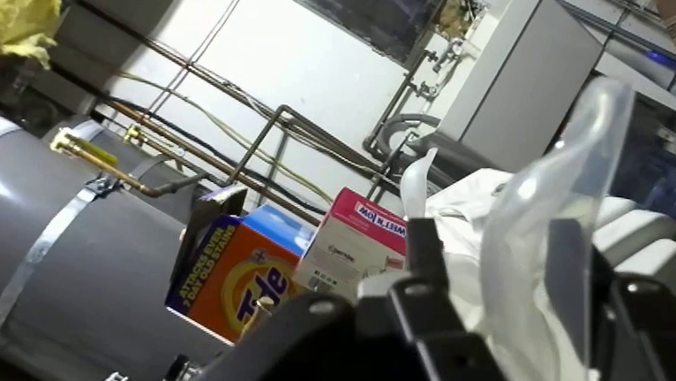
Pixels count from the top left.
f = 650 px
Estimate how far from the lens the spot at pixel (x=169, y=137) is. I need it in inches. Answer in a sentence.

From where the picture was taken, the spot at pixel (x=169, y=137) is about 102.7 in away.

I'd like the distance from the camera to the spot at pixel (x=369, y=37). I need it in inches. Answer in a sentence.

From where the picture was taken, the spot at pixel (x=369, y=37) is about 109.3 in away.

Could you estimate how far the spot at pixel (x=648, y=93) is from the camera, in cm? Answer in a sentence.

Looking through the camera, the spot at pixel (x=648, y=93) is about 242.3 cm away.

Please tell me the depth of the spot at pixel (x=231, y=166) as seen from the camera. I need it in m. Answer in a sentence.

The spot at pixel (x=231, y=166) is at a depth of 2.613 m.

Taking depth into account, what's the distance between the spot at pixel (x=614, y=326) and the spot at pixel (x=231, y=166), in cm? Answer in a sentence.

The distance separating the spot at pixel (x=614, y=326) and the spot at pixel (x=231, y=166) is roughly 254.3 cm.

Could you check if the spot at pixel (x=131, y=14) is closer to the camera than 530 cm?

Yep.

